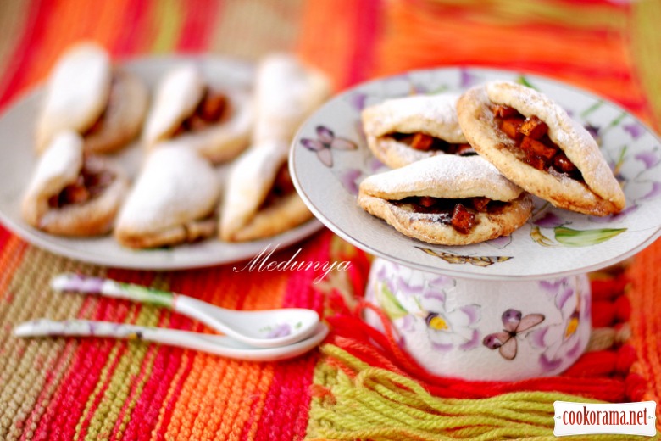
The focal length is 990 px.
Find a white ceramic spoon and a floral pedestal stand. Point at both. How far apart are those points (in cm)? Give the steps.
White ceramic spoon: pixel (171, 337), depth ≈ 44.6 cm
Floral pedestal stand: pixel (484, 320), depth ≈ 40.6 cm
Gap in the image plane ≈ 13.5 cm
Depth gap = 44.6 - 40.6 = 4.0 cm
Distance = √(gap in the image plane² + depth gap²) = √(13.5² + 4.0²) = 14.1 cm
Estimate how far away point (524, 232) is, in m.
0.39
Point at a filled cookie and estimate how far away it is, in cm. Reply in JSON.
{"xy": [447, 200], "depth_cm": 40.3}
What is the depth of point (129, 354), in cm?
44.9
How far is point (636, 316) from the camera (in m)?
0.46
